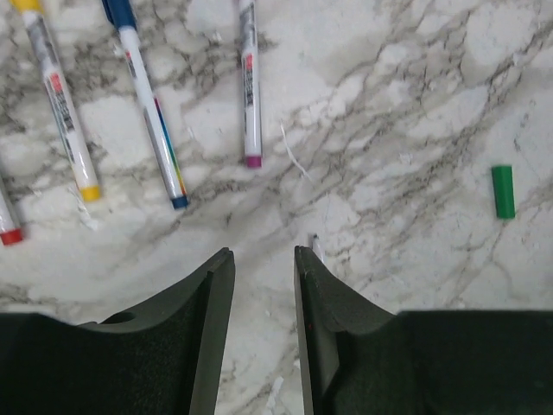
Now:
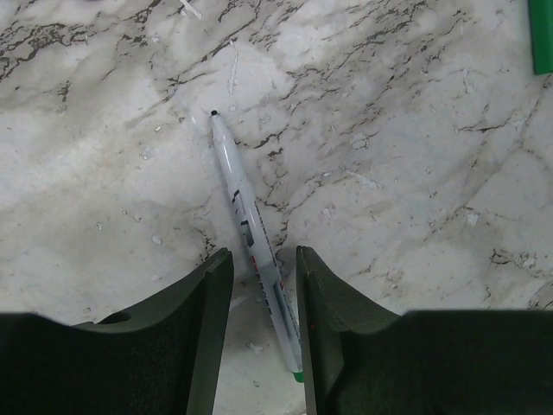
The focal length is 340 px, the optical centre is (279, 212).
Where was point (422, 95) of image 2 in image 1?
[433, 227]
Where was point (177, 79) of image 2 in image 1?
[294, 213]
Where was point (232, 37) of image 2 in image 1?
[327, 191]
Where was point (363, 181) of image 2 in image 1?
[396, 280]
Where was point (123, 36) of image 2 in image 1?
[267, 188]
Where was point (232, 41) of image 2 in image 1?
[327, 193]
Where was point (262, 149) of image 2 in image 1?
[338, 257]
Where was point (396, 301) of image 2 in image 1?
hidden
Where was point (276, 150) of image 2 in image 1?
[346, 258]
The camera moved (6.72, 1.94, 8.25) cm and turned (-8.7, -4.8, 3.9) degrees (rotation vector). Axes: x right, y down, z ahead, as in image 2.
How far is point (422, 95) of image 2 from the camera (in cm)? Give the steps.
In image 1: (433, 227)
Lens distortion: small
With the camera's turn undone = (433, 227) rotated by (8.7, 4.8, -3.9) degrees = (469, 163)
Disparity in y = 163 − 95 = 68 px
Pixels from centre = 163 − 212 = -49 px
Depth = (focal length × move down − pixels from centre × move ahead) ÷ disparity = (340 × 1.94 − (-49) × 8.25) ÷ 68 = (659.6 − (-404.25)) ÷ 68 = 1063.85 ÷ 68 = 15.6 cm
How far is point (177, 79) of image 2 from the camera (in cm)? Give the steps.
In image 1: (294, 213)
Lens distortion: small
With the camera's turn undone = (294, 213) rotated by (8.7, 4.8, -3.9) degrees = (321, 159)
Disparity in x = 321 − 177 = 144 px
Pixels from centre = 321 − 279 = 42 px
Depth = (focal length × move right − pixels from centre × move ahead) ÷ disparity = (340 × 6.72 − 42 × 8.25) ÷ 144 = (2284.8 − 346.5) ÷ 144 = 1938.3 ÷ 144 = 13.5 cm
